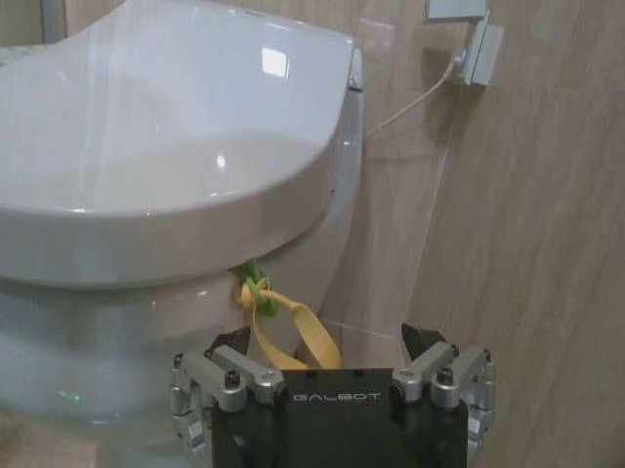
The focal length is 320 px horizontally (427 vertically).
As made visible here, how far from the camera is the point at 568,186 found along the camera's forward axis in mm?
393

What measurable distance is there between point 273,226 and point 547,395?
35.8 cm

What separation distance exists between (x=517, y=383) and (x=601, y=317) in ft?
0.450

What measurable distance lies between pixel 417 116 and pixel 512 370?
51.5cm

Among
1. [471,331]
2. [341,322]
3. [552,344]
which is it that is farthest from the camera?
[341,322]

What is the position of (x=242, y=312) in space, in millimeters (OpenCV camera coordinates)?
(-60, 44, 256)

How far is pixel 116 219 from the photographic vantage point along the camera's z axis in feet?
0.628

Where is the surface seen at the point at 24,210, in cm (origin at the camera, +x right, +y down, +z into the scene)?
(-17.2, -1.3, 18.3)

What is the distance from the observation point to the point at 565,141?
41.0 centimetres

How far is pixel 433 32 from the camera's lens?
29.99 inches

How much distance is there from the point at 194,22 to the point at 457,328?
601mm

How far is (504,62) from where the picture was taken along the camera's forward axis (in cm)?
60.2

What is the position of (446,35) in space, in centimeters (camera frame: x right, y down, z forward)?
(31.8, -37.5, 76.2)

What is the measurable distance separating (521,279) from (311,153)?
0.352 meters

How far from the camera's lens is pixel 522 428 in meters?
0.400

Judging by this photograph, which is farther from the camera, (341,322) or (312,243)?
(341,322)

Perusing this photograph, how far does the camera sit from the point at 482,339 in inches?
20.53

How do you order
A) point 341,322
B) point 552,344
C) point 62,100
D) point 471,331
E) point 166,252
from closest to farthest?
point 166,252 → point 62,100 → point 552,344 → point 471,331 → point 341,322

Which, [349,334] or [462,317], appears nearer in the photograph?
[462,317]

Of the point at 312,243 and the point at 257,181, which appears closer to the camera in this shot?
the point at 257,181

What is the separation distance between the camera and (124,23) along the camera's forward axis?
0.432 meters

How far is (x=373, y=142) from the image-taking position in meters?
0.813

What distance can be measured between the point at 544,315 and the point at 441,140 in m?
0.483
